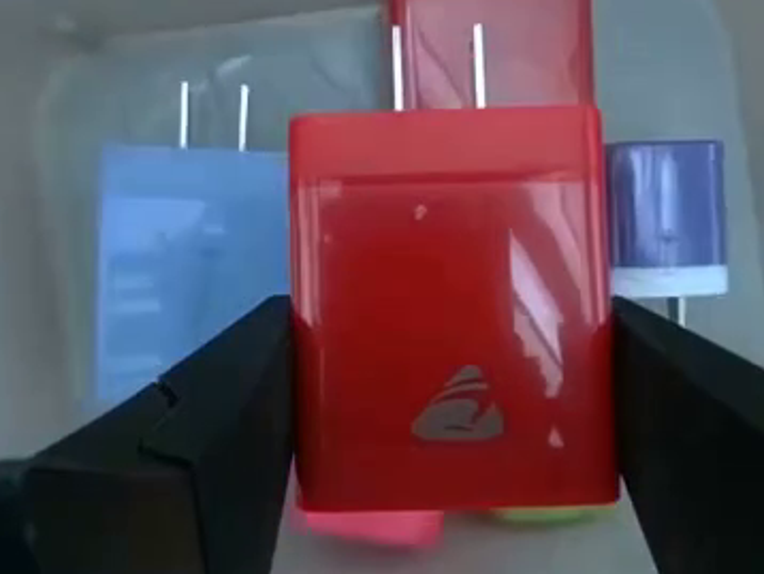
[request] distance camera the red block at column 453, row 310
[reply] 0.091m
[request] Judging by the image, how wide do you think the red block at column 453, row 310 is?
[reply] 0.041m
